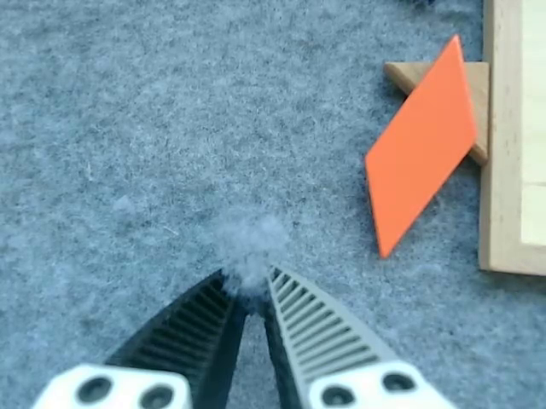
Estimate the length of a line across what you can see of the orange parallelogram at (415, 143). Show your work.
True size ≈ 2.3 cm
Edges: (389, 124), (453, 171)
Size in the image = sqrt((453 - 389)^2 + (171 - 124)^2) = 79 px
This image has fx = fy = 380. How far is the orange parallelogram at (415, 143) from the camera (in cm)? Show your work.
Depth = focal length * true size / size in the image = 380 * 2.3 / 79 = 11.1 cm
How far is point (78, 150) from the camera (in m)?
0.140
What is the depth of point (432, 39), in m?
0.135
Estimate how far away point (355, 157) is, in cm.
13.2
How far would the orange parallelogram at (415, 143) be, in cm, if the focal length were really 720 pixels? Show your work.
Depth = focal length * true size / size in the image = 720 * 2.3 / 79 = 21.0 cm
